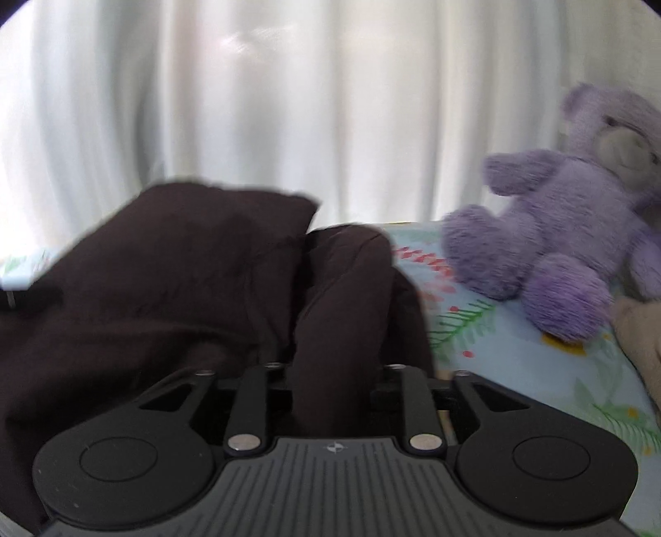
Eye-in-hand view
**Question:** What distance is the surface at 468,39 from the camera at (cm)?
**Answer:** About 37.6 cm

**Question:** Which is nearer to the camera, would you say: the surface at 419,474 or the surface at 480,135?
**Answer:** The surface at 419,474

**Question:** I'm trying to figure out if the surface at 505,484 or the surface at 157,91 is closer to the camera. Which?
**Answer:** The surface at 505,484

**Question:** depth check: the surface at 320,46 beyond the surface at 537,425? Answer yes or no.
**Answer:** Yes

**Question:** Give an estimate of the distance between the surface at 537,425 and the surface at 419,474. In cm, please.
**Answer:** About 3.2 cm

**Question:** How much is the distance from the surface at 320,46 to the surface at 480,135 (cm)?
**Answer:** About 33.1 cm

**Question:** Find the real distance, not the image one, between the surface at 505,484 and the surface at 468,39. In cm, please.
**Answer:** About 60.0 cm

